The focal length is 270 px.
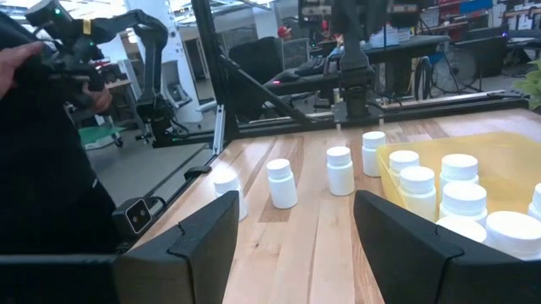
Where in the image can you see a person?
[34, 127]

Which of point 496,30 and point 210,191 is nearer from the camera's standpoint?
point 210,191

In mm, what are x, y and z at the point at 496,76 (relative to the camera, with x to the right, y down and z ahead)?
(2816, -970, 3409)

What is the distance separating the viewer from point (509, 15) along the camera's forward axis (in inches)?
141.51

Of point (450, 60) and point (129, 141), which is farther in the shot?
point (129, 141)

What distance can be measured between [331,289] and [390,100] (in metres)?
0.636

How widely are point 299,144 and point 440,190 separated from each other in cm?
36.5

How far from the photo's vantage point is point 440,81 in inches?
134.40

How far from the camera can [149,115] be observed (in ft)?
2.749

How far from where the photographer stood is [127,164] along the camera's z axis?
3100mm

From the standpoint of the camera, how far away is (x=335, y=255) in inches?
12.60

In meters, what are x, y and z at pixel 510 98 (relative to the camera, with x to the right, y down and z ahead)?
(0.570, -0.132, 0.649)

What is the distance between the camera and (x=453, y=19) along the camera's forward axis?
373.6 centimetres

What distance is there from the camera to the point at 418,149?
0.402 meters

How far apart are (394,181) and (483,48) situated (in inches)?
159.38

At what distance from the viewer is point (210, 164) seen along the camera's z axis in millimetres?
670

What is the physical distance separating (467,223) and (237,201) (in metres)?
0.220

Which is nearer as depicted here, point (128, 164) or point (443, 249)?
point (443, 249)
